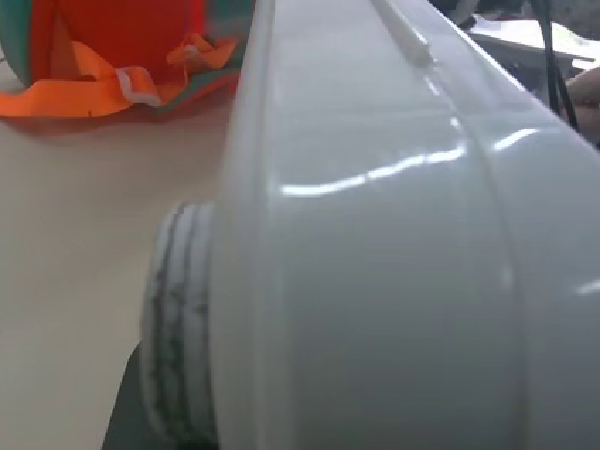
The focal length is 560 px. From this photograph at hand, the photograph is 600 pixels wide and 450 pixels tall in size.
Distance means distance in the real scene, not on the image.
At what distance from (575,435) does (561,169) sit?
0.028 m

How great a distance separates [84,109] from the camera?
13.22 inches

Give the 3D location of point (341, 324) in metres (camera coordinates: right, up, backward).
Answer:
(0.004, -0.009, -0.052)

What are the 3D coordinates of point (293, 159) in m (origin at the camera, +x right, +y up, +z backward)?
(-0.001, 0.007, -0.062)

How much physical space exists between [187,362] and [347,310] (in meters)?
0.017

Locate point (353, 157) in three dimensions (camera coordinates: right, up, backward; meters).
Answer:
(0.006, 0.008, -0.063)

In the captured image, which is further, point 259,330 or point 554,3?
point 554,3

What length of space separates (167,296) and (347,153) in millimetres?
25

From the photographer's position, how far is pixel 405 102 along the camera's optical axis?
0.074 meters

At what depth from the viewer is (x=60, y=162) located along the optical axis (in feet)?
0.990

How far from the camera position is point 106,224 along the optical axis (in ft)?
0.888

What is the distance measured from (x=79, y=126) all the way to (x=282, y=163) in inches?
11.97

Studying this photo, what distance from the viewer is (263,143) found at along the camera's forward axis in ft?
0.214

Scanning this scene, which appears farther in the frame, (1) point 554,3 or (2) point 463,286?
(1) point 554,3

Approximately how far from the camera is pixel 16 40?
1.093 feet

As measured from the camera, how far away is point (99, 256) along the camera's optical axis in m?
0.252

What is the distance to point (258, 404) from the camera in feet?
0.174

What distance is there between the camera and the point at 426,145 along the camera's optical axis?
65 millimetres

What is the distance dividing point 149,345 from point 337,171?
27 mm

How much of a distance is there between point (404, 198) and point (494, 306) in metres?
0.014
